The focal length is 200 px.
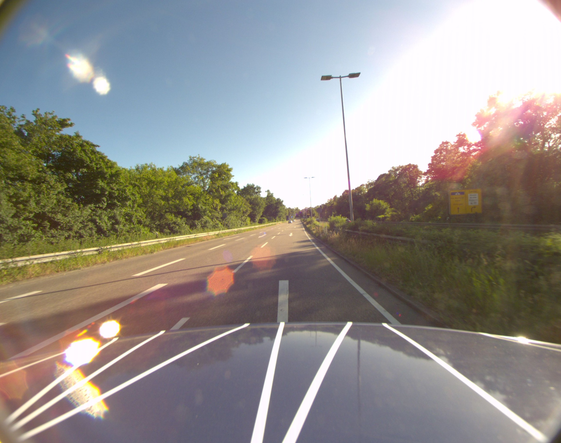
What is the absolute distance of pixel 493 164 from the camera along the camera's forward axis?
2086cm

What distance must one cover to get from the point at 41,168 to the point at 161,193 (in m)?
12.0

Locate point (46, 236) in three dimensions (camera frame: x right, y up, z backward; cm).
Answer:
(-1246, -79, -1075)

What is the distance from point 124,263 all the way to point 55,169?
8.78 m

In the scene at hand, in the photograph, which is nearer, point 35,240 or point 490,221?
point 35,240

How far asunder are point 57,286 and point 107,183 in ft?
34.2

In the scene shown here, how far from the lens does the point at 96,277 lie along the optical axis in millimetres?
7280

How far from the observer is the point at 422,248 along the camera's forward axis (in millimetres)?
5396

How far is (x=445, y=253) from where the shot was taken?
480cm

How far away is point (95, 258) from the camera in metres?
9.11

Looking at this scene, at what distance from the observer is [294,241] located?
1523cm

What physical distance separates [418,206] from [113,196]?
85.0 meters

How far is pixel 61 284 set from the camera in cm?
659

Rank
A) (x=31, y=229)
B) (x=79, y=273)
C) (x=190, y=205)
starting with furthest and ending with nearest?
(x=190, y=205)
(x=31, y=229)
(x=79, y=273)

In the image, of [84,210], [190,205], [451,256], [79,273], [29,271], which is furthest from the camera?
[190,205]

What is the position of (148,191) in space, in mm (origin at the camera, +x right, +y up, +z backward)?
(-14470, 3284, -22117)

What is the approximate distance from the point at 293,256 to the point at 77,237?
1327 cm

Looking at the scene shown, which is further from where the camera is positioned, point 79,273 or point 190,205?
point 190,205

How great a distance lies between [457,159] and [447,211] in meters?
27.5

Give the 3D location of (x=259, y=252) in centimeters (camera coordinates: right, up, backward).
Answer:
(-116, -170, -1098)

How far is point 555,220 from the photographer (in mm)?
12625

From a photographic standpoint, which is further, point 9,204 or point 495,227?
point 495,227

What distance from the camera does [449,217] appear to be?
1815 centimetres
